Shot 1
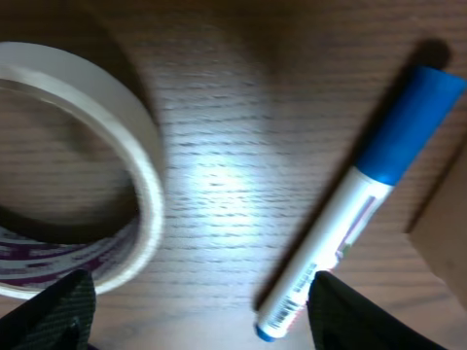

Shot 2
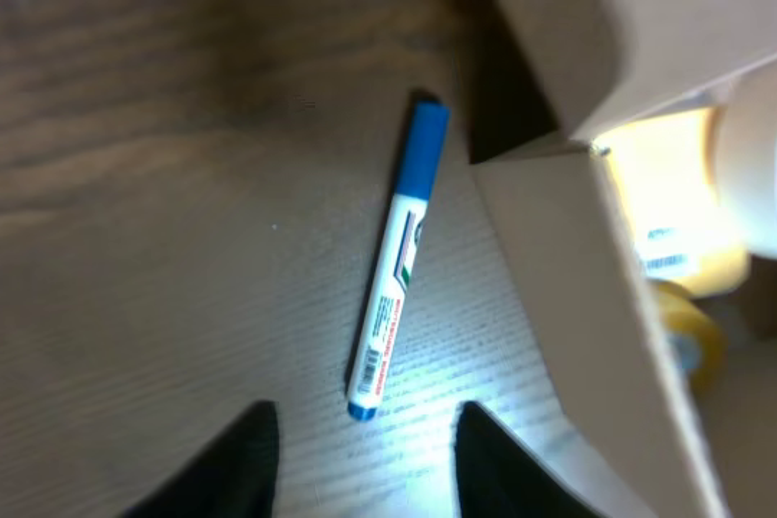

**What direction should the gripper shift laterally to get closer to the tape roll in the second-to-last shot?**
Left

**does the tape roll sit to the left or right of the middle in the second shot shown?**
Right

